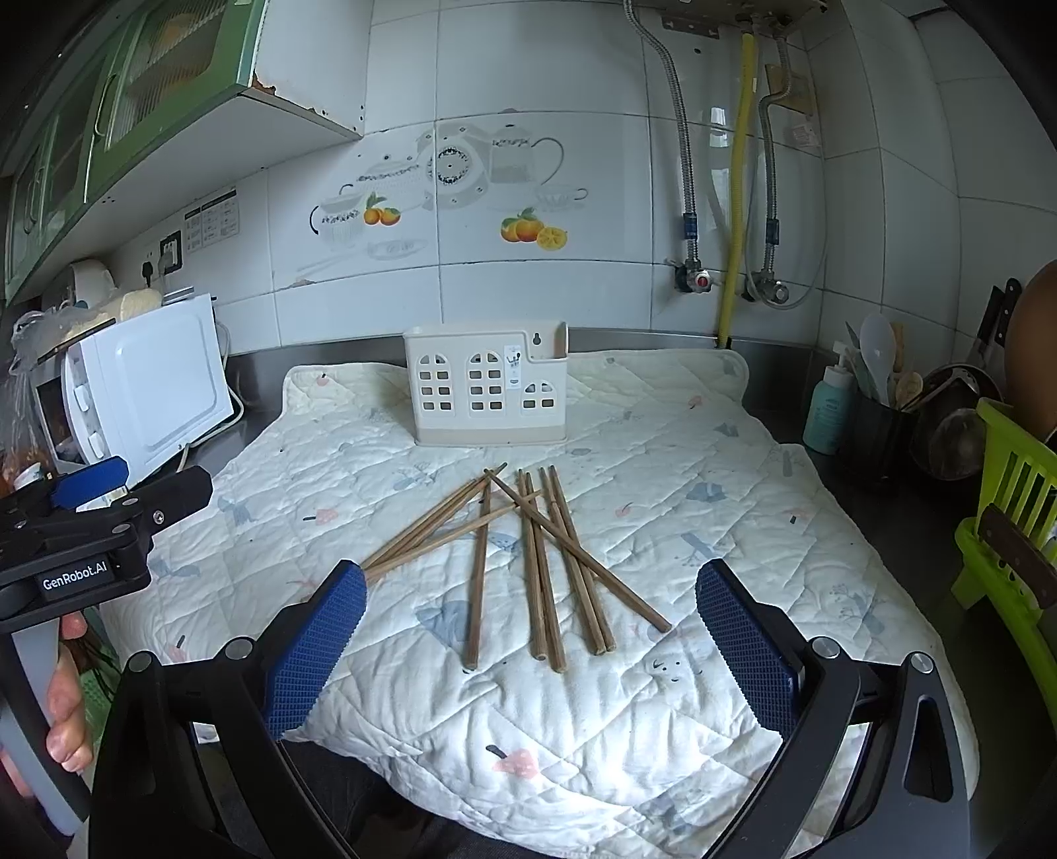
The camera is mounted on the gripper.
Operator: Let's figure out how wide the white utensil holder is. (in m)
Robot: Approx. 0.188 metres.
